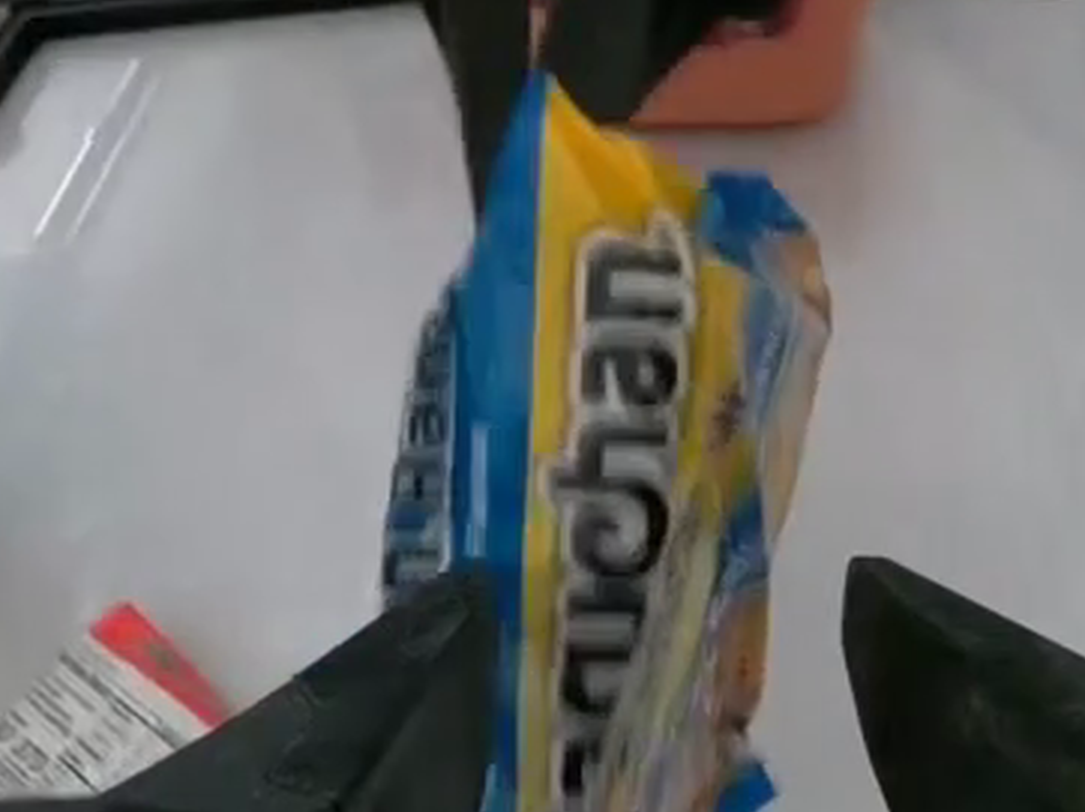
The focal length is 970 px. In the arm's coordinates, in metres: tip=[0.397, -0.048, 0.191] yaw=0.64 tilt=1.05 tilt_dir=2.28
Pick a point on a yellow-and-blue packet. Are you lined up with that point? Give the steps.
Yellow-and-blue packet: pixel (627, 471)
Spot straight below the gripper: (681, 632)
Offset right in the picture ≈ -0.005 m
Offset up in the picture ≈ 0.012 m
Picture right, in the arm's axes = (cos(yaw), sin(yaw)) = (cos(0.64), sin(0.64)) = (0.802, 0.597)
Picture up, in the arm's axes = (-sin(yaw), cos(yaw)) = (-0.597, 0.802)
Move = offset right × picture right + offset up × picture up = -0.005 × (0.802, 0.597) + 0.012 × (-0.597, 0.802) = (-0.011, 0.007) m
Goal = tip + move = (0.397, -0.048) + (-0.011, 0.007) = (0.386, -0.041) m
Length of the move = √((-0.011)² + 0.007²) = 0.013 m
Lined up (within 0.02 m)? 0.013 < 0.02, so yes
